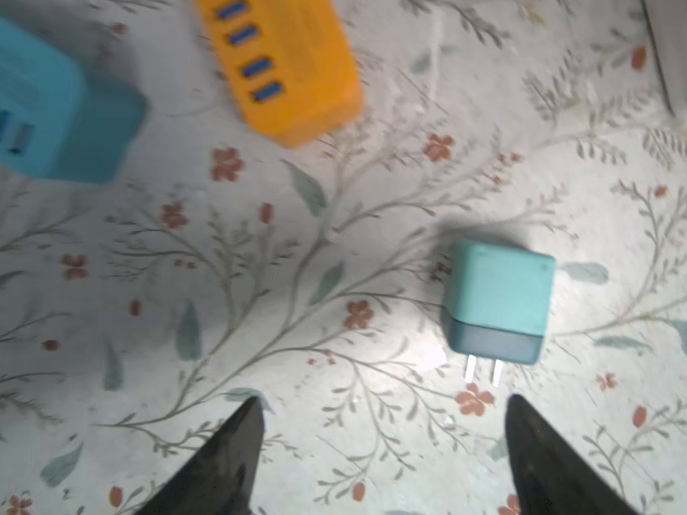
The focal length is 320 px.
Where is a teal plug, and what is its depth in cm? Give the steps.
Pixel: (498, 303)
Opposite edges: (486, 358), (507, 246)
Size in the image = √((507 − 486)² + (358 − 246)²) = 114 px
Actual size ≈ 4.6 cm
Depth = focal length × actual size ÷ size in the image = 320 × 4.6 ÷ 114 = 12.9 cm
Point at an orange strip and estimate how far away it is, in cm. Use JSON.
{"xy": [283, 50], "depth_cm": 12.2}
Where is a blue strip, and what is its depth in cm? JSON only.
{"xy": [21, 99], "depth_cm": 12.5}
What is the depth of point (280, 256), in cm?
16.0
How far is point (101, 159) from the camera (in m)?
0.146
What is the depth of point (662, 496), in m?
0.170
